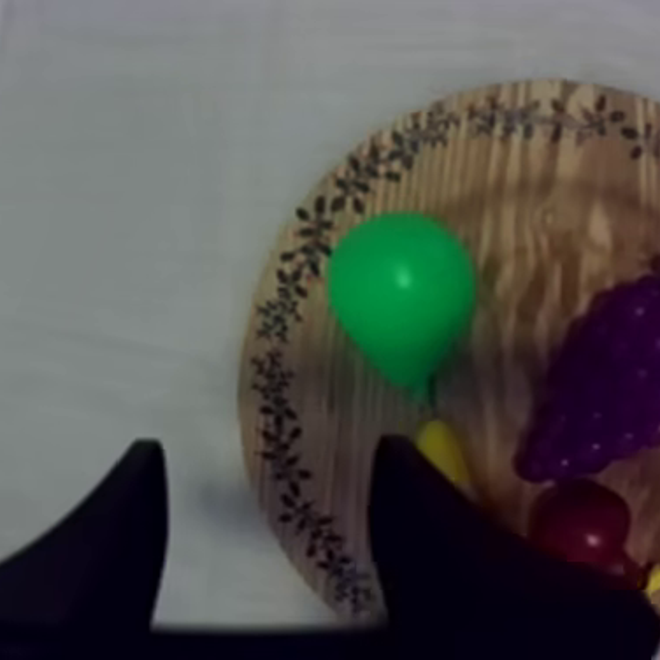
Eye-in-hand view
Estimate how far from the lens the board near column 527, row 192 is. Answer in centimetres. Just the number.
33.3

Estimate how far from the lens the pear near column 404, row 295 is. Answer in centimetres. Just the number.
30.5

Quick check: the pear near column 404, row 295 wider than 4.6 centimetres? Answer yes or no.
Yes

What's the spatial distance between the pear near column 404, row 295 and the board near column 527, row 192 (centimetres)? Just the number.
9.9

